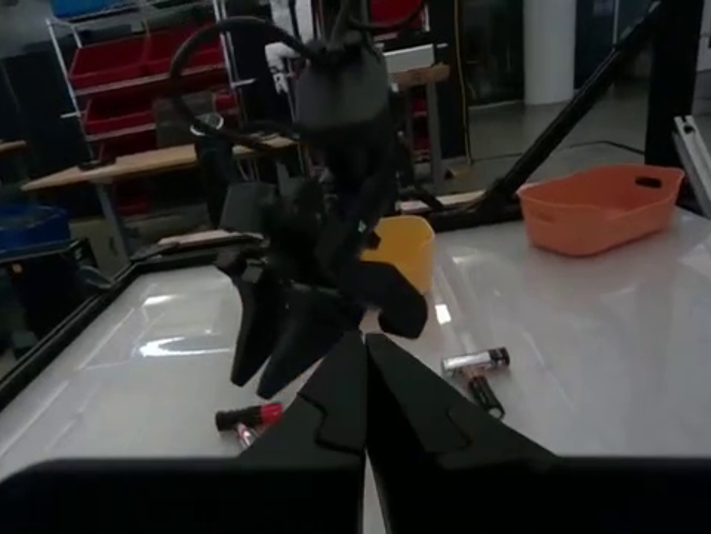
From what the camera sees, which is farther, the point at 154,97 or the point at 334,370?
the point at 154,97

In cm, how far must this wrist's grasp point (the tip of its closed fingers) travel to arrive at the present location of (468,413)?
4.4

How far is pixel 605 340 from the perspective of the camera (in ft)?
1.26

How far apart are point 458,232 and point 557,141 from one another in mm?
162

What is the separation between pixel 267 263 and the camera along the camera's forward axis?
343mm

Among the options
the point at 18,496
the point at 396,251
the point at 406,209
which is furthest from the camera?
the point at 406,209

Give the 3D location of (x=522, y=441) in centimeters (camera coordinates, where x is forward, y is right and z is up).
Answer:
(6.2, 2.1, -2.2)

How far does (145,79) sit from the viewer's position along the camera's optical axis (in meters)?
3.46

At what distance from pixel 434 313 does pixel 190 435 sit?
0.792 ft

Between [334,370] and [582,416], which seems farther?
[582,416]

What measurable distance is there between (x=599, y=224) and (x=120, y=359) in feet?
1.63

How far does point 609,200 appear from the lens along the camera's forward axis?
0.61 metres

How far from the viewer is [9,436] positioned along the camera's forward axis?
364 mm

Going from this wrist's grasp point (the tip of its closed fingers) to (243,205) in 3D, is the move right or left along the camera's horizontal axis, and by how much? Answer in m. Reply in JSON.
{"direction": "left", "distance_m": 0.074}

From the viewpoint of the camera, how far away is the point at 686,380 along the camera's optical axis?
1.081ft

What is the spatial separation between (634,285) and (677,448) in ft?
0.68

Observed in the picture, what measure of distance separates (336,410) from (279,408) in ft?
0.96

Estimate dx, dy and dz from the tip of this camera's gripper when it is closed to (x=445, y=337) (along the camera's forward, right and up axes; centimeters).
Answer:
(30.9, 7.5, -4.0)

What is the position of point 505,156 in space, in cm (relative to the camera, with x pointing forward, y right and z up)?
(419.5, 126.5, 93.8)

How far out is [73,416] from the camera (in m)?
0.38

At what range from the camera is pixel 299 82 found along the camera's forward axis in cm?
31.5

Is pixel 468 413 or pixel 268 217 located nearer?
pixel 468 413

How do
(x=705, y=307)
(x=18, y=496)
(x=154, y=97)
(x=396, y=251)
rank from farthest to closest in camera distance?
1. (x=154, y=97)
2. (x=396, y=251)
3. (x=705, y=307)
4. (x=18, y=496)

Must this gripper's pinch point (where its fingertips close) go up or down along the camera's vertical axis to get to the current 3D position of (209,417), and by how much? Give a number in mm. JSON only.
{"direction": "down", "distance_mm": 95}

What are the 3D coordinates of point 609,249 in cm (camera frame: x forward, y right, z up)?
(53.0, 26.7, 1.8)

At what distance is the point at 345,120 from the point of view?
0.29 meters

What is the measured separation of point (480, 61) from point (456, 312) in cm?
523.8
